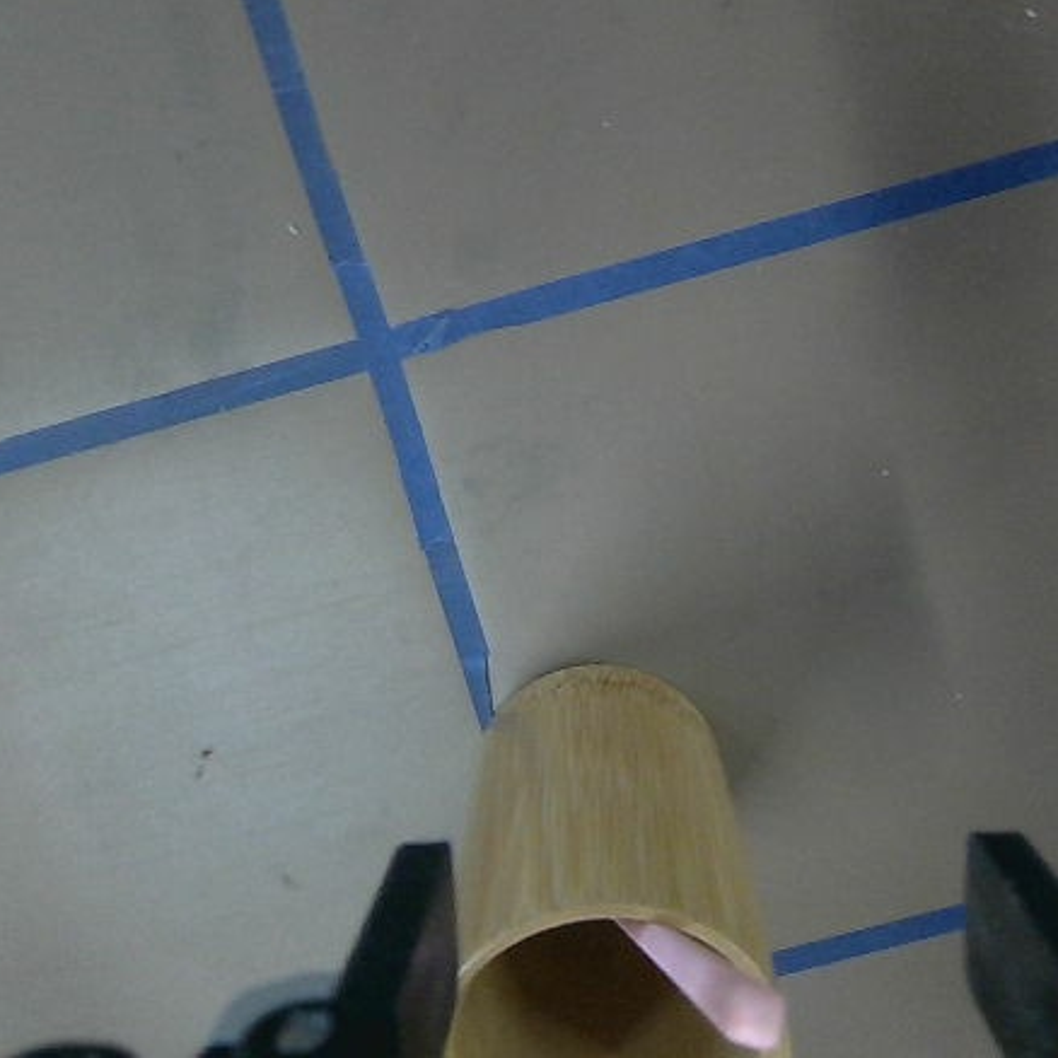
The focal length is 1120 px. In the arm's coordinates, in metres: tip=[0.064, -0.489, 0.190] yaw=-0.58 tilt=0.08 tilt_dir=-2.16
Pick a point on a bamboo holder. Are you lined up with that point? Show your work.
Bamboo holder: at (607, 829)
Spot straight below the gripper: (664, 556)
Error right in the image ≈ -0.017 m
Error up in the image ≈ -0.042 m
Image right, in the arm's axes = (cos(yaw), sin(yaw)) = (cos(-0.58), sin(-0.58)) = (0.836, -0.548)
Image up, in the arm's axes = (-sin(yaw), cos(yaw)) = (0.548, 0.836)
Move = error right × image right + error up × image up = -0.017 × (0.836, -0.548) + (-0.042) × (0.548, 0.836) = (-0.037, -0.026) m
Target = tip + move = (0.064, -0.489) + (-0.037, -0.026) = (0.027, -0.515) m
Distance to move = √((-0.037)² + (-0.026)²) = 0.045 m
Lined up (within 0.02 m)? 0.045 ≥ 0.02, so no
